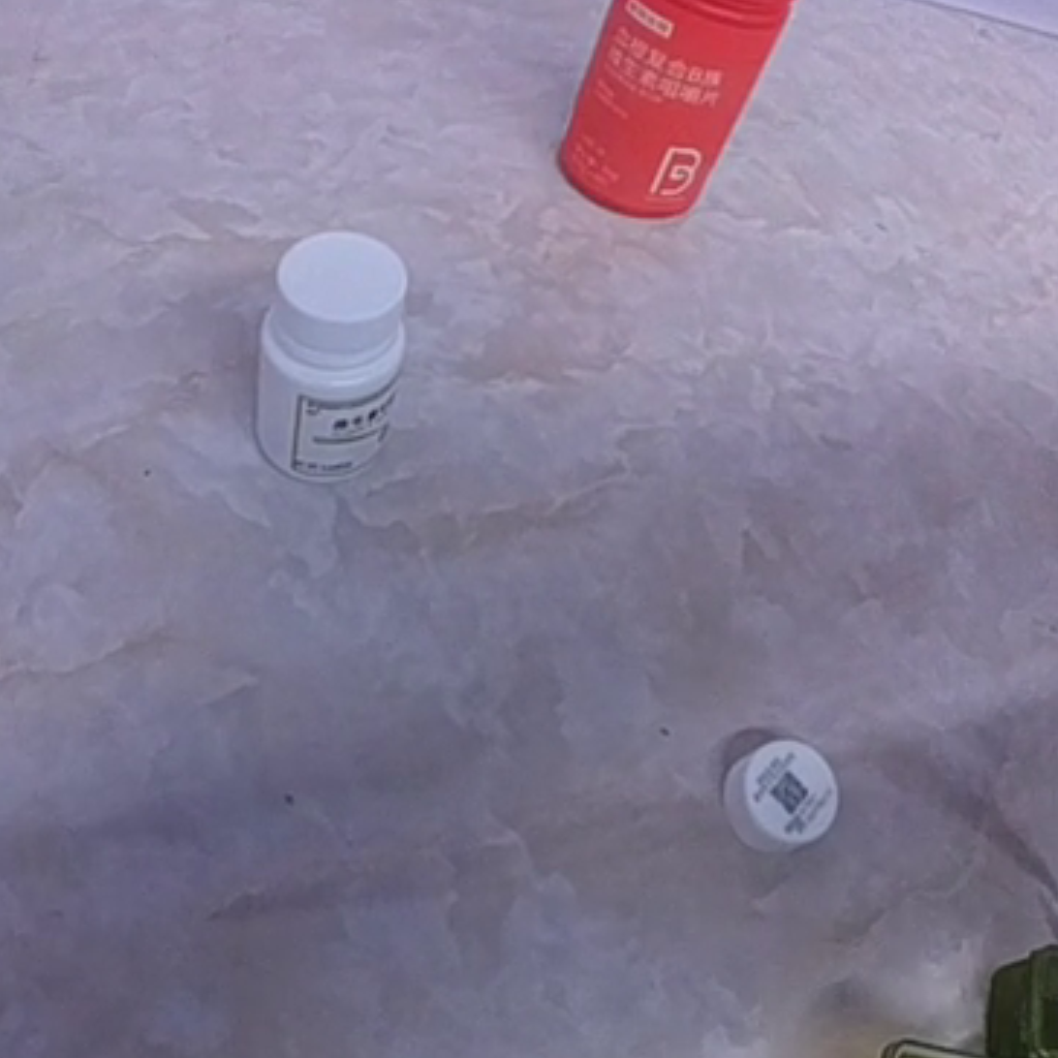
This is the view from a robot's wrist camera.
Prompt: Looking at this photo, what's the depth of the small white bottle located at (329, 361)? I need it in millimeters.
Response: 212 millimeters.

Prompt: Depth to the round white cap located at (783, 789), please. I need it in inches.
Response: 9.3 inches.

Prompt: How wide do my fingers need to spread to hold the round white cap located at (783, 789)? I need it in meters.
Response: 0.027 meters.

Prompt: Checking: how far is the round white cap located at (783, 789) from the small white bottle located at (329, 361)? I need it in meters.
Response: 0.141 meters.

